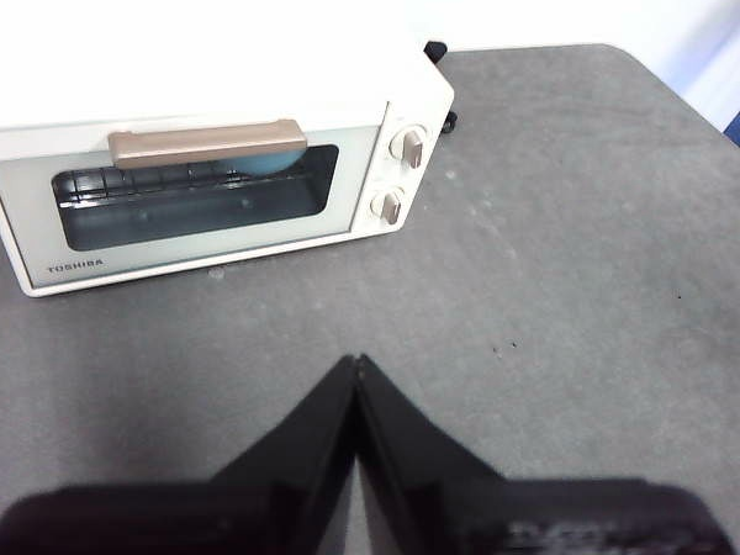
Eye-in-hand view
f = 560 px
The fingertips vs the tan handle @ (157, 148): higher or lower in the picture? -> lower
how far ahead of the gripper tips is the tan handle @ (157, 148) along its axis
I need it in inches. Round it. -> 10 in
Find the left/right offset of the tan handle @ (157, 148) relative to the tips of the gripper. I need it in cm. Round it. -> left 13 cm
